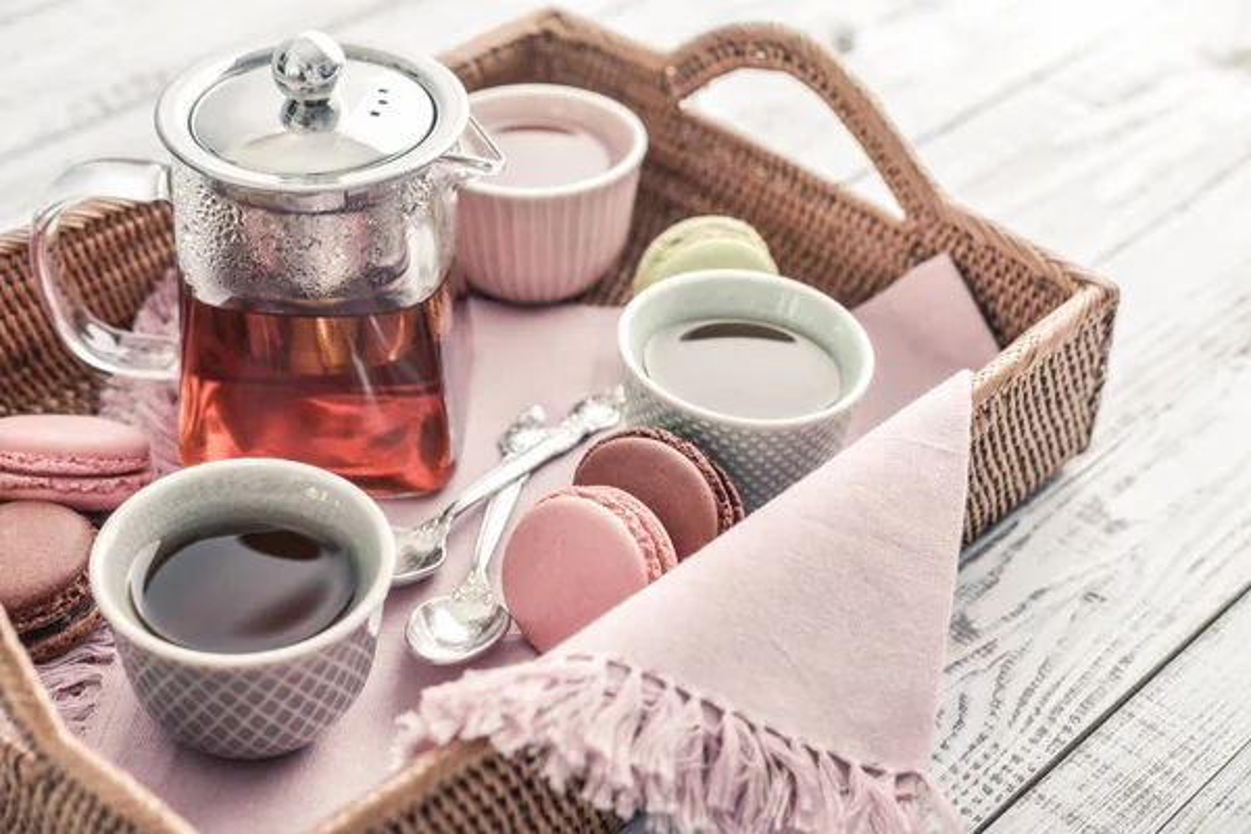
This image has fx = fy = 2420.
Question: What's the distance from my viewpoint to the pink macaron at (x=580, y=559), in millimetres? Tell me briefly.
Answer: Approximately 689 mm.

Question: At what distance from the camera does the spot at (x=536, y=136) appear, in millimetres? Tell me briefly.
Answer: Roughly 871 mm.

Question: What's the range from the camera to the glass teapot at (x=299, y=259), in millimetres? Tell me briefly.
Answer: I'd say 711 mm.

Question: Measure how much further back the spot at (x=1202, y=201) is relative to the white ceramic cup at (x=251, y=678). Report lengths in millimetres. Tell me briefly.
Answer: 354 mm farther.

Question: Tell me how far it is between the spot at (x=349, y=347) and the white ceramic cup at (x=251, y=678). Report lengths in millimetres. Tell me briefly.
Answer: I get 129 mm.

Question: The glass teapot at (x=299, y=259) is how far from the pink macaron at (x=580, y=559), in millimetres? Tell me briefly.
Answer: ~122 mm

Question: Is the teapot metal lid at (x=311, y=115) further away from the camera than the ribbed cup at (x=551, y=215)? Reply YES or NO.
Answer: NO

